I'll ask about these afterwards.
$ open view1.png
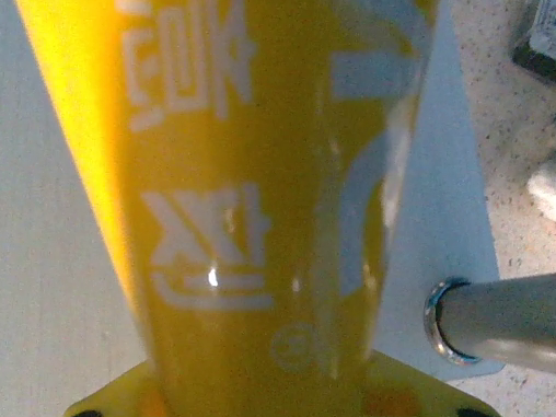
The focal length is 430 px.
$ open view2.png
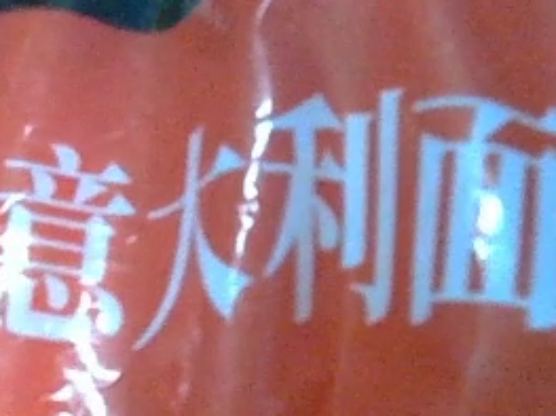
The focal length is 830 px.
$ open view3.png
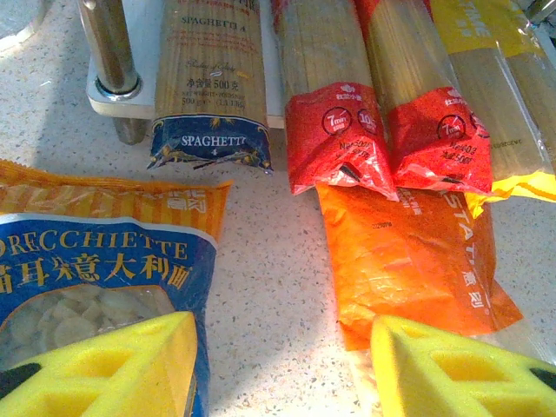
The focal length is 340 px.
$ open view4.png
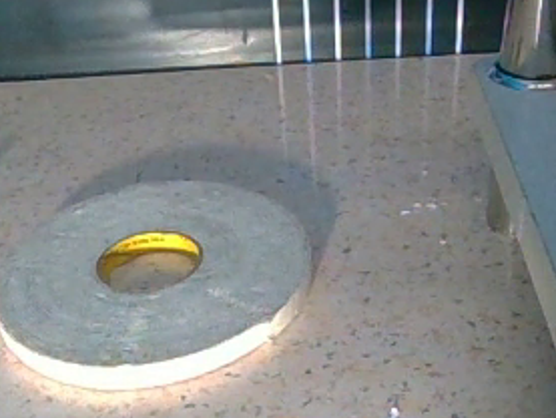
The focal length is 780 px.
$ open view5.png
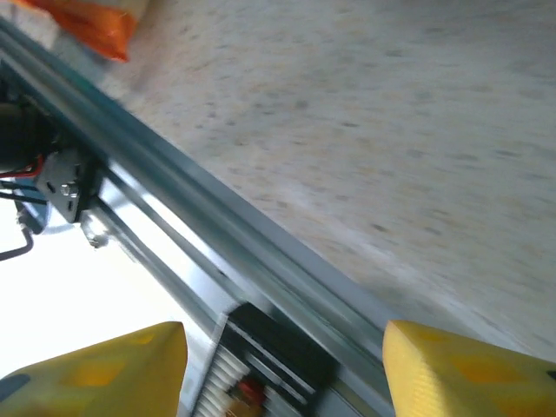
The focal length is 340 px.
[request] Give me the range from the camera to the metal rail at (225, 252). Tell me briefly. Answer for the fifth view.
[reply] Around 21.5 cm.
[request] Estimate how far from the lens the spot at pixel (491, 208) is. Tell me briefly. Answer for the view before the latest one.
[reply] It's 32.6 cm away.
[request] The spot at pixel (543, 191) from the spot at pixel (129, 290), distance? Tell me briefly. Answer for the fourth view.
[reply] Just about 15.8 cm.
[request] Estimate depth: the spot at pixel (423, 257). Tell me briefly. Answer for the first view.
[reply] The depth is 15.7 cm.
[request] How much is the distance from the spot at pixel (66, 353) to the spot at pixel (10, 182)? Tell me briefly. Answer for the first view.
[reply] 5.2 cm or so.
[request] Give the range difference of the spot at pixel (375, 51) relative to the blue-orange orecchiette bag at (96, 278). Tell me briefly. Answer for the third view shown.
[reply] 9.8 cm behind.
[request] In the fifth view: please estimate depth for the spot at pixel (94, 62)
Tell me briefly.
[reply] Approximately 26.4 cm.
